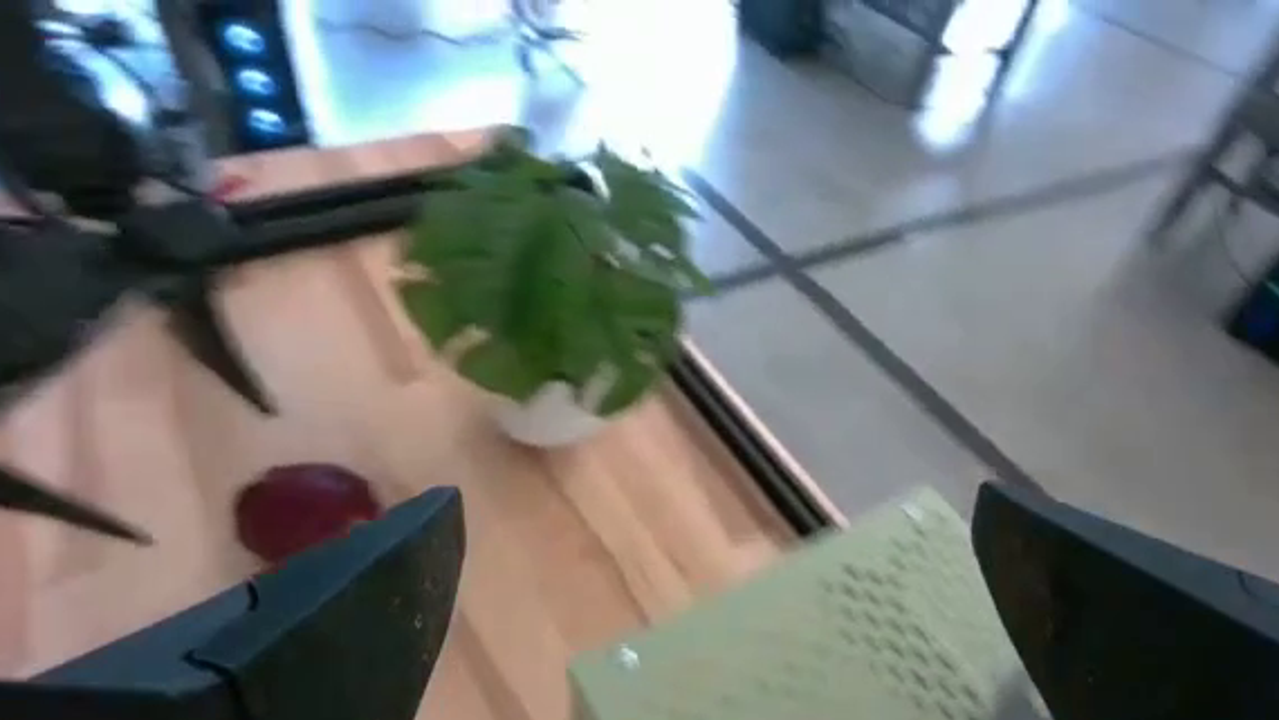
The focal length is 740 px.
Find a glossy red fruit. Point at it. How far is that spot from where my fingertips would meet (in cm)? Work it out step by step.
Where the fingertips would meet: pixel (741, 522), depth ~ 10.9 cm
Glossy red fruit: pixel (301, 505), depth ~ 42.9 cm
Ahead = object depth - fingertip depth = 42.9 - 10.9 = 32.0 cm
Right of the fingertips ~ -22.8 cm
Down from the fingertips ~ 4.5 cm
Total distance = sqrt(ahead**2 + right**2 + down**2) = sqrt(32.0**2 + (-22.8)**2 + 4.5**2) = 39.5 cm
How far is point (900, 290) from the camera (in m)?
2.266
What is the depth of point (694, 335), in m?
1.991
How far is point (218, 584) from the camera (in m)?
0.445
